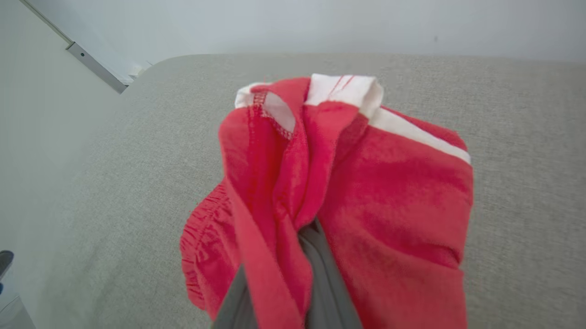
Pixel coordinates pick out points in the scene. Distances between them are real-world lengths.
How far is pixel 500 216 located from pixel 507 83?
5.71 inches

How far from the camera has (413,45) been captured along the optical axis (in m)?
0.405

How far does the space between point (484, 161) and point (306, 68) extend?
21.5 cm

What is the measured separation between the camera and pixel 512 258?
0.446ft

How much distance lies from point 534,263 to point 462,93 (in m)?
0.156

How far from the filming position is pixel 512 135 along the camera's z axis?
0.177 metres

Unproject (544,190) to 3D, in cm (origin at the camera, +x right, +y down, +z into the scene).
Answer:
(17.8, 1.9, 14.9)

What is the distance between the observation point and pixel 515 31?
310mm

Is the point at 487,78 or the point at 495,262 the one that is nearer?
the point at 495,262

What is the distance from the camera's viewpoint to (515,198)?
0.152m

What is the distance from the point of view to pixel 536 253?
0.437 feet

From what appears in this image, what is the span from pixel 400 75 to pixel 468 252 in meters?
0.192

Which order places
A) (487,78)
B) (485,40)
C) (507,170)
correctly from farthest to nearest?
(485,40), (487,78), (507,170)

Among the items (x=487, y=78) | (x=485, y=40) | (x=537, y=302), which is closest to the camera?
(x=537, y=302)

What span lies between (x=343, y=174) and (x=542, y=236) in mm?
146

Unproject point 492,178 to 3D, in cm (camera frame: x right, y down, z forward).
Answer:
(15.0, 1.1, 16.3)

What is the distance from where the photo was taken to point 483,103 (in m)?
0.203

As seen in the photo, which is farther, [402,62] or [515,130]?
[402,62]

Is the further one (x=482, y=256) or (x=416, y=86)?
(x=416, y=86)

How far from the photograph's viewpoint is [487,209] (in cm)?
15.4

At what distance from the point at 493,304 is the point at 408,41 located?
421 millimetres

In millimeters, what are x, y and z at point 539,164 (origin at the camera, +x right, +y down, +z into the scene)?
(185, 1, 159)

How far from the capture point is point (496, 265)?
0.137 m
